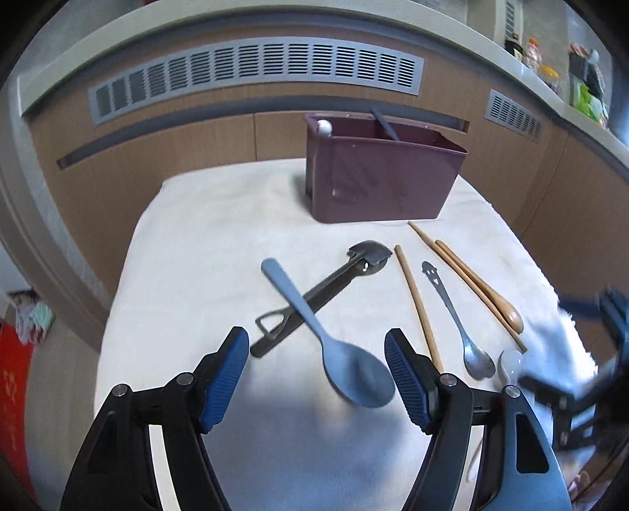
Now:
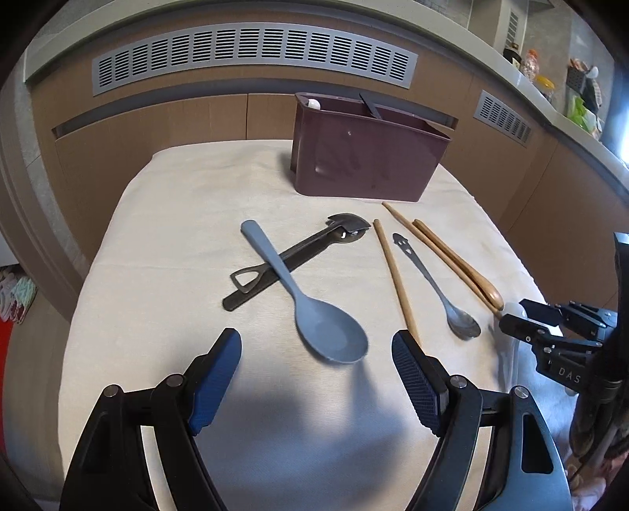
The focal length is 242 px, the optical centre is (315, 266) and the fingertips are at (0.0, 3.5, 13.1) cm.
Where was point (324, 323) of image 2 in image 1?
[351, 366]
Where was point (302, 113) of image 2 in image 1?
[314, 136]
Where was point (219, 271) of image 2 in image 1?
[244, 316]
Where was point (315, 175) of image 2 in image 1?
[332, 199]
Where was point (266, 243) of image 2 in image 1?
[289, 284]
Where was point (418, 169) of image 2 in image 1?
[437, 184]
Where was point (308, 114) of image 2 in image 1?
[320, 139]
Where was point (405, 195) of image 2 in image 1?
[424, 213]
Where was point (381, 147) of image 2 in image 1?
[398, 166]
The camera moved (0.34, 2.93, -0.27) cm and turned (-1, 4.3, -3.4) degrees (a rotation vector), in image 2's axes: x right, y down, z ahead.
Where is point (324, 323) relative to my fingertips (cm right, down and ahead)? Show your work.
Same point in image 1: (351, 366)
Lens distortion: too large to triangulate
Depth ≈ 16.8 cm
Right of the camera = (x - centre x) * depth / focal length = (324 - 315) * 16.8 / 242 = 0.6 cm
Down from the camera = (y - centre y) * depth / focal length = (323 - 266) * 16.8 / 242 = 4.0 cm
Offset = (right, down, depth) - fingertips = (0.6, 4.0, 16.8) - (0.0, 3.5, 13.1) = (0.6, 0.5, 3.7) cm
If I closed now, would that point be between the fingertips? no
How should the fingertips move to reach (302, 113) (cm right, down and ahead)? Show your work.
Same point in image 1: (314, 136)
Lens distortion: too large to triangulate
Depth ≈ 21.1 cm
Right of the camera ≈ -1.3 cm
Down from the camera ≈ -15.6 cm
Offset = (right, down, depth) - fingertips = (-1.3, -15.6, 21.1) - (0.0, 3.5, 13.1) = (-1.3, -19.1, 8.0) cm
If I closed now, would that point be between the fingertips? no
